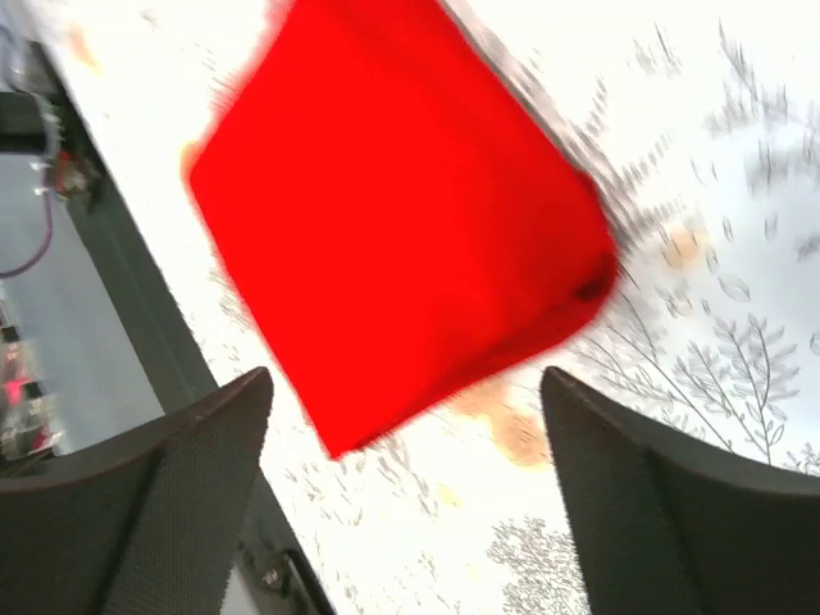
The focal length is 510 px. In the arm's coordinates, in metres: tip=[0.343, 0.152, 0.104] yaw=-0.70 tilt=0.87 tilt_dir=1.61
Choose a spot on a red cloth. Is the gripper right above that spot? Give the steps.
Red cloth: pixel (411, 242)
Going straight down, the gripper lands at: (535, 315)
Gap right in the picture ≈ -0.066 m
Gap up in the picture ≈ 0.026 m
Picture right, in the arm's axes = (cos(yaw), sin(yaw)) = (cos(-0.70), sin(-0.70)) = (0.765, -0.644)
Picture up, in the arm's axes = (-sin(yaw), cos(yaw)) = (0.644, 0.765)
Move = gap right × picture right + gap up × picture up = -0.066 × (0.765, -0.644) + 0.026 × (0.644, 0.765) = (-0.034, 0.062) m
Goal = tip + move = (0.343, 0.152) + (-0.034, 0.062) = (0.309, 0.214) m
Distance to move = √((-0.034)² + 0.062²) = 0.071 m
Lined up (within 0.02 m)? 0.071 ≥ 0.02, so no
